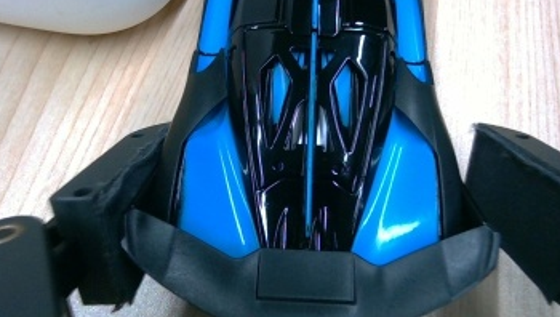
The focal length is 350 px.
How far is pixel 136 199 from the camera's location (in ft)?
0.231

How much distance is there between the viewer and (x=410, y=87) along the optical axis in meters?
0.077

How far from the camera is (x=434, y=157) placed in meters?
0.070

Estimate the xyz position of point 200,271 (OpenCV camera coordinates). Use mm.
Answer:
(-13, 19, 60)

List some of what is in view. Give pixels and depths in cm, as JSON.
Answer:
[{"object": "car", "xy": [312, 120], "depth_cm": 7.1}]

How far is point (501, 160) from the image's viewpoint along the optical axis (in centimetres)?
7.3

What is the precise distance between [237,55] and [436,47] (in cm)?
7.8

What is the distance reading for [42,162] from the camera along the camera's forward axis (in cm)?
10.9

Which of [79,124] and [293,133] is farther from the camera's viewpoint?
[79,124]

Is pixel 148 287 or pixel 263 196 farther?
pixel 148 287

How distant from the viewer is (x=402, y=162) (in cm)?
7.0

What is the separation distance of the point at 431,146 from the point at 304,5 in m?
0.043

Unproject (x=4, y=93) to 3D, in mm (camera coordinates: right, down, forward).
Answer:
(-92, -22, 120)

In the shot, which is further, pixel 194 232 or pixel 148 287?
pixel 148 287

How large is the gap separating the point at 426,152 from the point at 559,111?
2.86 inches

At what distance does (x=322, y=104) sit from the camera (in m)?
0.072

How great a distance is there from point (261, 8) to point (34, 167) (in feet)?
0.275

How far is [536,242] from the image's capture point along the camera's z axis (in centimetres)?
6.5
